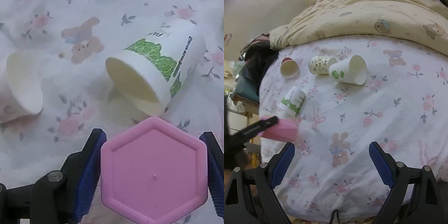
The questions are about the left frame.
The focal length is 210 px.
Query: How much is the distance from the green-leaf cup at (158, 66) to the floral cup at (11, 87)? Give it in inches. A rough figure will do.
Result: 5 inches.
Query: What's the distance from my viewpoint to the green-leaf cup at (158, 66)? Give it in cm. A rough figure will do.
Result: 16 centimetres.
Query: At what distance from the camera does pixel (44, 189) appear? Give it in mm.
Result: 79 millimetres.
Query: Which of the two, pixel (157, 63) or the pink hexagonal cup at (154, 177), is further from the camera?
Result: Pixel (157, 63).
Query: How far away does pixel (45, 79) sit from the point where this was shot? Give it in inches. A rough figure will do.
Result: 10 inches.
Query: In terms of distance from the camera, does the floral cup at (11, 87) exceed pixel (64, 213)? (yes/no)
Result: Yes.
